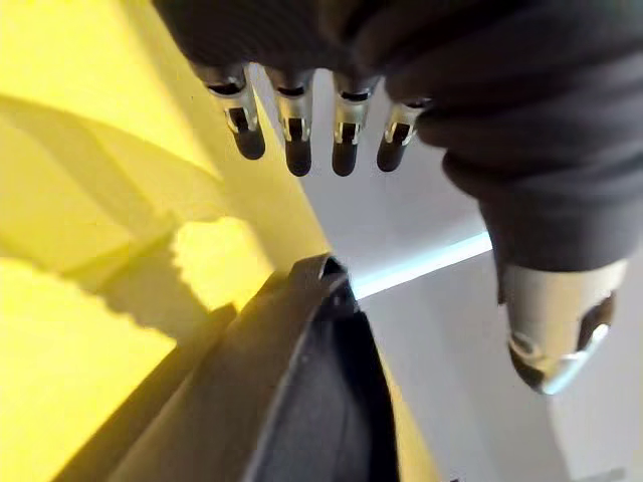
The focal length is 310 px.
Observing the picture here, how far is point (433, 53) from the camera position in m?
0.055

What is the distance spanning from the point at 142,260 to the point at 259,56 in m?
0.093

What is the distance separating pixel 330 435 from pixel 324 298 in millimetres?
44

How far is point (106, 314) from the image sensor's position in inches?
4.27

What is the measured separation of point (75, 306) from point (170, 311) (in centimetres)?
3.7

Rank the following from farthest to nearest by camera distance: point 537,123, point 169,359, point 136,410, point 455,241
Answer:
point 455,241 > point 169,359 > point 136,410 > point 537,123

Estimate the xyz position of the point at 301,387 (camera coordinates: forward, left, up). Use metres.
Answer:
(0.088, 0.007, -0.036)

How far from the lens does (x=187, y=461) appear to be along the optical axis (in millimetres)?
50

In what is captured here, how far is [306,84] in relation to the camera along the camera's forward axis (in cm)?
10.6

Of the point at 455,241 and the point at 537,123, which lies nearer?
the point at 537,123

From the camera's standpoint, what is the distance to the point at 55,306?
94 mm

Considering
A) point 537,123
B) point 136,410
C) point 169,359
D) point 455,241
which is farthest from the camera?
point 455,241

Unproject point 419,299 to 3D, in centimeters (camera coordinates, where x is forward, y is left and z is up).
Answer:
(74.5, -21.7, -9.8)

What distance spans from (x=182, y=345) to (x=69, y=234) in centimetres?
5.9

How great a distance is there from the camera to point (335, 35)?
63mm

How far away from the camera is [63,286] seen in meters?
0.098

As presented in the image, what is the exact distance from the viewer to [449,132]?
0.065m

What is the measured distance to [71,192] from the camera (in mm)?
108

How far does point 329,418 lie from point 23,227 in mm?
107

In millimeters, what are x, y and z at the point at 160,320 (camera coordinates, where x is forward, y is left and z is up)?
(128, 68, -25)

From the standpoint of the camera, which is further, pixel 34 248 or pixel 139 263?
pixel 139 263

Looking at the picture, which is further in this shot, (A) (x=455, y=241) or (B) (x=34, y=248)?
(A) (x=455, y=241)

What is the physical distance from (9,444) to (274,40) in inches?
4.55
